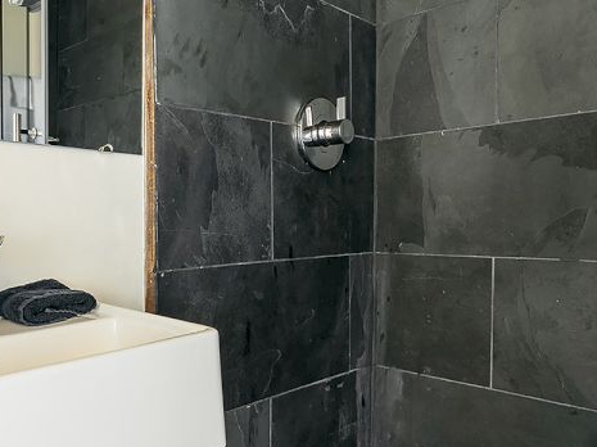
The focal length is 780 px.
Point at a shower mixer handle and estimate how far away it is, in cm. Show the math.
Position in the image: (322, 132)
Edge pixels: (320, 170), (325, 99)
Size in the image = sqrt((325 - 320)**2 + (170 - 99)**2) = 71 px
Physical size ~ 14.1 cm
Depth = focal length * physical size / size in the image = 780 * 14.1 / 71 = 154.9 cm
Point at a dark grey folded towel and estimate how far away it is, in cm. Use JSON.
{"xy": [41, 303], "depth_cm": 109.2}
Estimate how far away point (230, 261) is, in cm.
143.9
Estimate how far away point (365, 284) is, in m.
1.765
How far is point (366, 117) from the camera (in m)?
1.746
